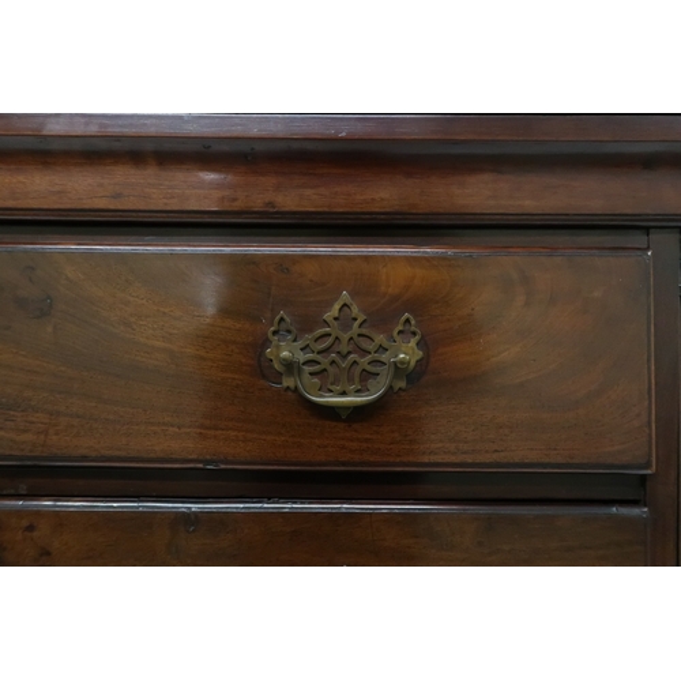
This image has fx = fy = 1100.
> Teleop here, how wide is the brass handle terminal at (343,358) so I can set the jaws (metres)? Answer in JSON.
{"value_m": 0.105}
